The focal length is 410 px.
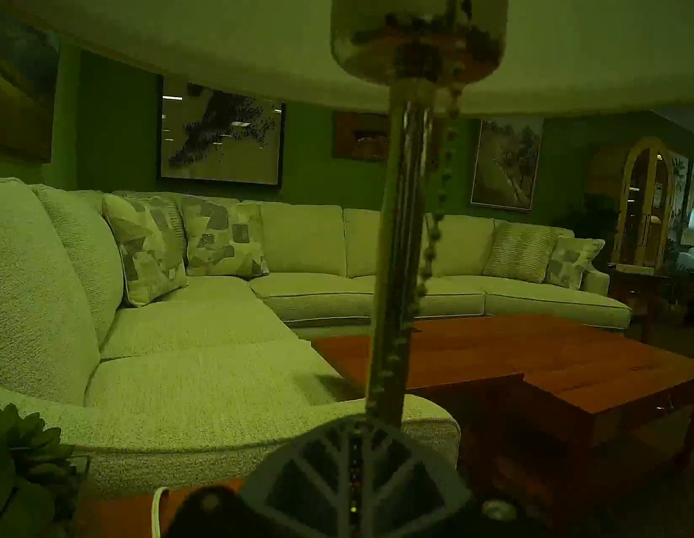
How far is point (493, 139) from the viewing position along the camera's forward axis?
3.377m

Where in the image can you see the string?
(434, 223)

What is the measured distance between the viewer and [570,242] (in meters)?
2.840

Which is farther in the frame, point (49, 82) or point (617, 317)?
point (617, 317)

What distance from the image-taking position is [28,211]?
0.768 metres

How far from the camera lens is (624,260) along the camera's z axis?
3.856 m

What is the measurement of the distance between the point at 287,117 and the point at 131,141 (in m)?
0.969

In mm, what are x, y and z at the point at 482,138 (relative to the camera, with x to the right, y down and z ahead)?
(1107, -1078, 3335)

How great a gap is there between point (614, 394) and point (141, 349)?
4.424 feet

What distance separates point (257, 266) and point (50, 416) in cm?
184.0

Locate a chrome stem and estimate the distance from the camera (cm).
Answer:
[402,241], 11.2 cm

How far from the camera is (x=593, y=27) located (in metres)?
0.139

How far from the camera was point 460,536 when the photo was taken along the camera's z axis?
2.62 inches

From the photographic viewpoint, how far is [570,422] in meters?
1.014

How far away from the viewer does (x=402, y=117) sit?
0.356 ft

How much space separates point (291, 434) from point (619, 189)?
13.863 ft

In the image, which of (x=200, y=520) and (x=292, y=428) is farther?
(x=292, y=428)

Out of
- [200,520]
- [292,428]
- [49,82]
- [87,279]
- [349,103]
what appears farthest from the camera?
[49,82]

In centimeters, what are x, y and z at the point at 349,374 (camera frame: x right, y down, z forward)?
(0.5, 19.2, 73.6)
